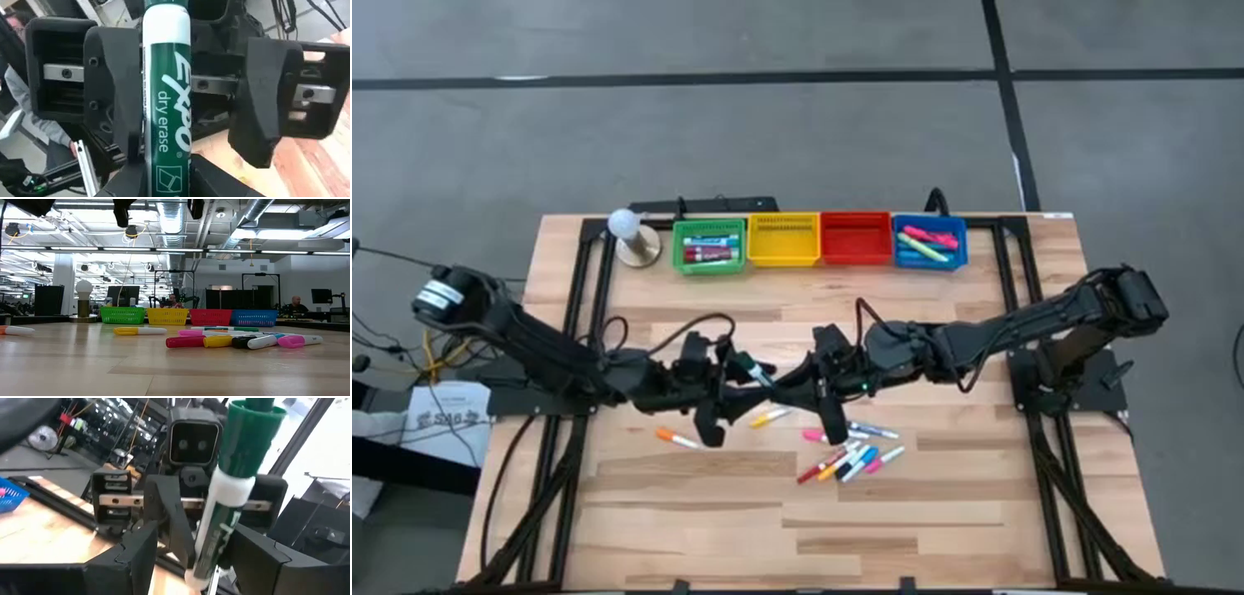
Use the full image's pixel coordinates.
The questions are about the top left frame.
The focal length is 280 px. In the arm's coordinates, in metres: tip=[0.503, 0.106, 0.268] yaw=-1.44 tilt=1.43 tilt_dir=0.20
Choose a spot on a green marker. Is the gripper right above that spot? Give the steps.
Green marker: pixel (164, 131)
Going straight down, the gripper lands at: (166, 162)
Gap right in the image: about 0.007 m
Gap up in the image: about -0.010 m (measured in the arm's xy plane; from this camera angle, the point appears above the landing spot)
Image right, in the arm's axes = (cos(yaw), sin(yaw)) = (cos(-1.44), sin(-1.44)) = (0.130, -0.991)
Image up, in the arm's axes = (-sin(yaw), cos(yaw)) = (0.991, 0.130)
Move = gap right * image right + gap up * image up = 0.007 * (0.130, -0.991) + (-0.010) * (0.991, 0.130) = (-0.009, -0.008) m
New position = tip + move = (0.503, 0.106) + (-0.009, -0.008) = (0.494, 0.098) m
Length of the move = sqrt((-0.009)^2 + (-0.008)^2) = 0.012 m
Lined up (within 0.02 m)? 0.012 < 0.02, so yes
